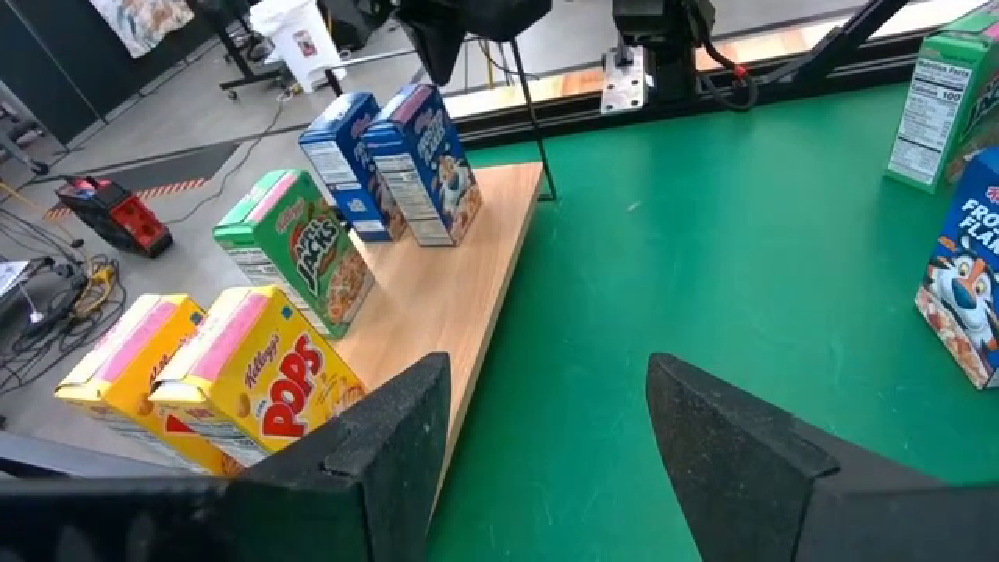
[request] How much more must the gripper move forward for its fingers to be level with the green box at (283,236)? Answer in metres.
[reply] about 0.256m
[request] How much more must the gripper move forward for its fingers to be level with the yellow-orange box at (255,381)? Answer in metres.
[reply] about 0.133m
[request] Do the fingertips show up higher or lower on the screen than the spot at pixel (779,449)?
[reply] higher
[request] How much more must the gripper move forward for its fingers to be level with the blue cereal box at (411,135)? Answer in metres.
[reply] about 0.315m
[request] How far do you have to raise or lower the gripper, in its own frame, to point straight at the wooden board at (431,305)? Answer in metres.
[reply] 0.102m down
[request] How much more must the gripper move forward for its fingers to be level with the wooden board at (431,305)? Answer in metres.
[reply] about 0.290m
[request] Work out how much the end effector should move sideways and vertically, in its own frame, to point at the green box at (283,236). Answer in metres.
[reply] 0.170m to the left; 0.035m down
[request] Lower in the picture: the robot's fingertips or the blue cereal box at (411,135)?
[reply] the robot's fingertips
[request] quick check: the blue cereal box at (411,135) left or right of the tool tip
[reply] left
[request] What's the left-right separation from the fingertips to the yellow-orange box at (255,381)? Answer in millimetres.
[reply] 141mm to the left
